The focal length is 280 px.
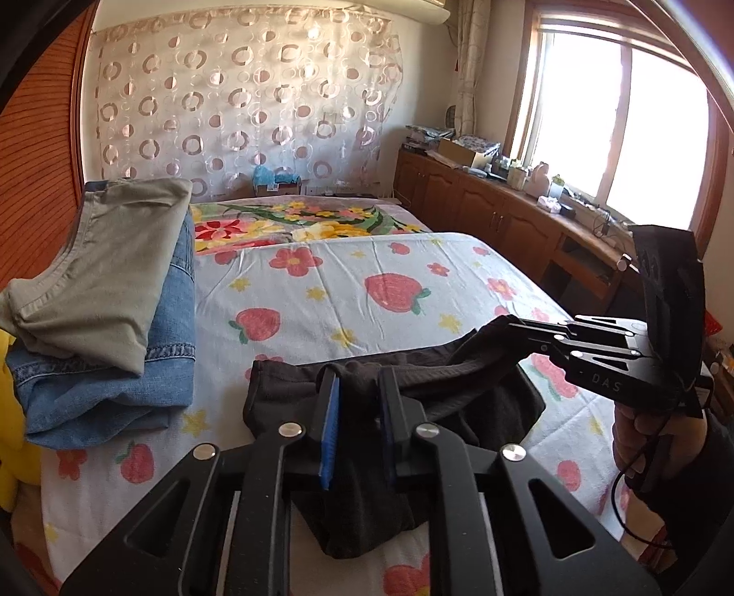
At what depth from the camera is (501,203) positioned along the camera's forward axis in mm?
1275

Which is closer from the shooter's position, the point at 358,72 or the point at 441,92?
the point at 358,72

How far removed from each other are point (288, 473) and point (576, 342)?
16.2 cm

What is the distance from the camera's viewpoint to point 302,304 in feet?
0.928

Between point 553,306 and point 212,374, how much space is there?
443 mm

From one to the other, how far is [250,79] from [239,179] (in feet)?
2.265

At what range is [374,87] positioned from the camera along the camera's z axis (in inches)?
58.66

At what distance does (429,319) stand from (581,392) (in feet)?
0.655

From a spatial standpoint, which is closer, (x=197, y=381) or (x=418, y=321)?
(x=197, y=381)

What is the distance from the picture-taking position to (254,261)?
1.083 feet

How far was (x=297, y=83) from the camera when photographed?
4.377 feet

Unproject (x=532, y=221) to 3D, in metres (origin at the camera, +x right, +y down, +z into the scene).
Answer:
(0.826, -0.423, 1.135)

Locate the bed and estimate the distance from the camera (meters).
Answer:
(349, 293), 0.308 meters

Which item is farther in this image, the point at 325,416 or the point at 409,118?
the point at 409,118

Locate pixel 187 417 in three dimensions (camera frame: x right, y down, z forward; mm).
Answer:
(-125, 79, 167)

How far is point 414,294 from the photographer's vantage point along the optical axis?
324mm

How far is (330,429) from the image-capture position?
81 mm

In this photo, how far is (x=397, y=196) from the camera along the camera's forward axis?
6.699ft
